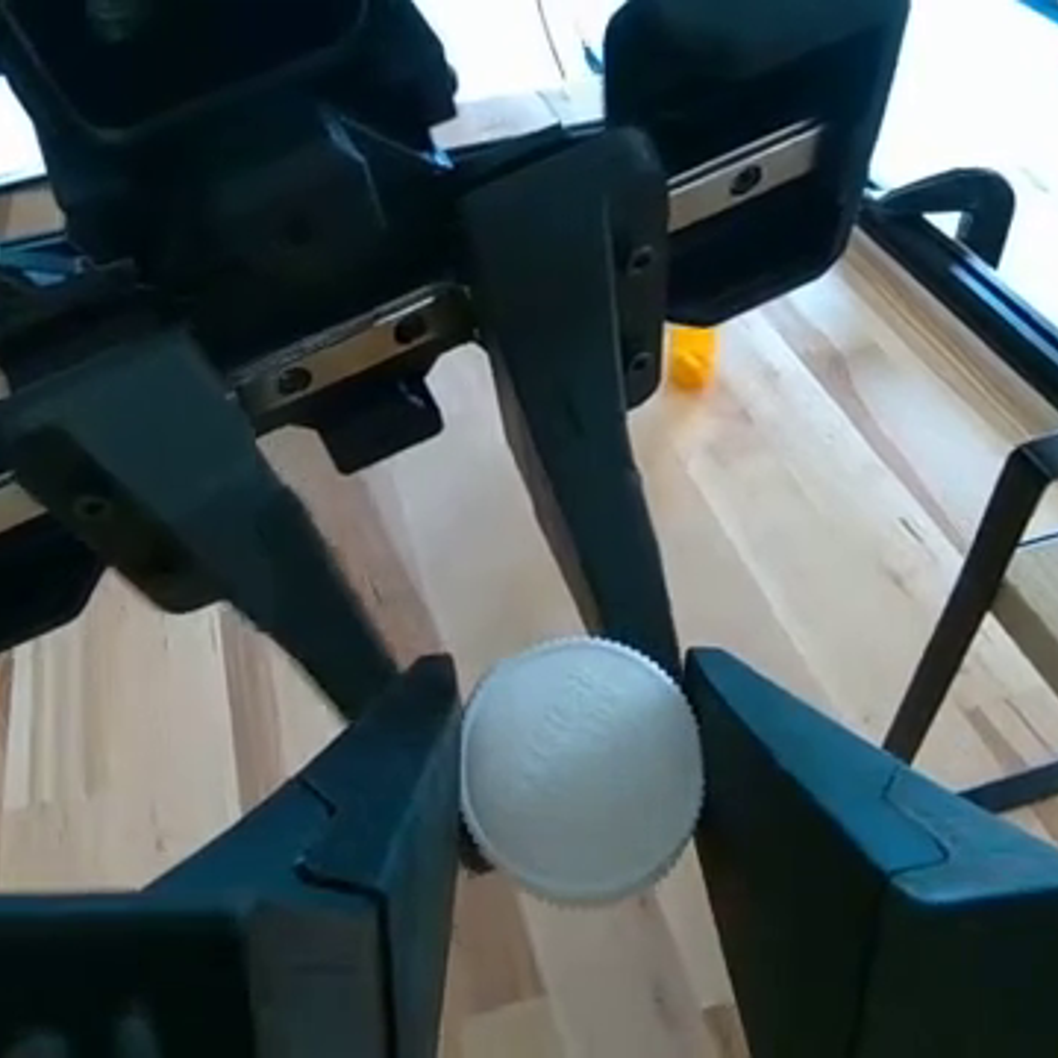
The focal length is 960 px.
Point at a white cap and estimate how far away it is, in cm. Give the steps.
Pixel: (580, 747)
Endpoints: (581, 639), (581, 900)
Size in the image = 900 - 639 = 261 px
Real size ≈ 2.5 cm
Distance from the camera = focal length · real size / size in the image = 960 · 2.5 / 261 = 9.2 cm
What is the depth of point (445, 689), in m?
0.095
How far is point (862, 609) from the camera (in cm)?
38.9
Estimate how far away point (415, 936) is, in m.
0.071
